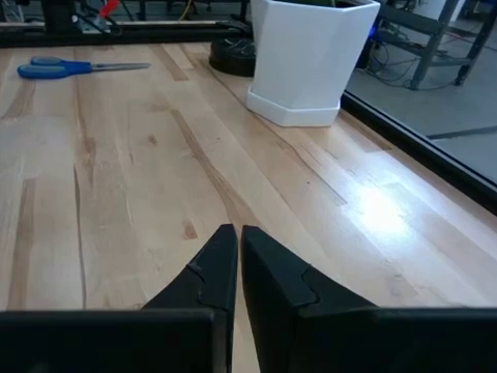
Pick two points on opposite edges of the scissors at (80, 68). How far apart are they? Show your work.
True size ≈ 17.9 cm
Opposite edges: (18, 68), (141, 68)
Apparent size = 141 − 18 = 123 px
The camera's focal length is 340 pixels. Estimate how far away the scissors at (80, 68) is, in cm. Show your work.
Distance = focal length × true size ÷ apparent size = 340 × 17.9 ÷ 123 = 49.5 cm
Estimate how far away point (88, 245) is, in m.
0.25
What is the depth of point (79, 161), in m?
0.33
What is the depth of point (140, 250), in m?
0.24
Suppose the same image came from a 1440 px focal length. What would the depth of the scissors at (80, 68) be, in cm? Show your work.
Distance = focal length × true size ÷ apparent size = 1440 × 17.9 ÷ 123 = 209.6 cm
